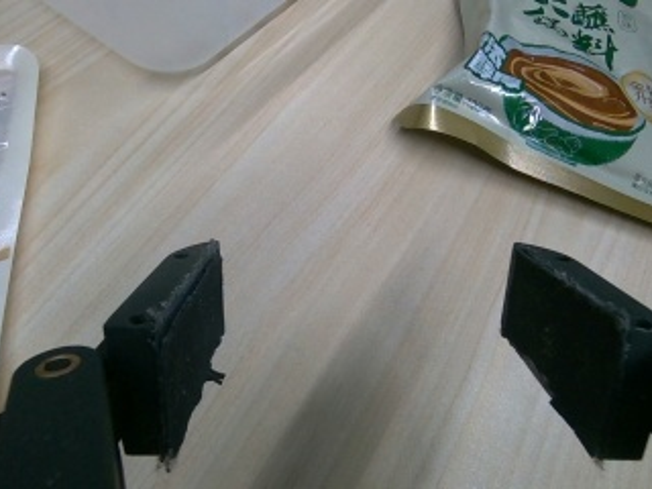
What's the distance from my viewpoint to point 573,196 in cm?
17.4cm, roughly.
Please tell me the depth of point 25,300 as seen from the camera. Answer in cm.
13.4cm or so.
What's the difference between how far point 86,23 is and how far point 278,292 is from the camera in cm?
About 4.0cm further away.
Estimate how far point 72,384 lies from point 308,86 in the physical scene. Answer in cm.
Just about 15.3cm.
Guess how far point 642,418 is from the lens. Answer in cm.
Its depth is about 6.5cm.
how far away is point 72,384 from the camera in this shot
Answer in cm.
6.0cm, roughly.
How far does point 308,86 lie from the point of view of this shot in cm?
Point 308,86 sits about 18.4cm away.
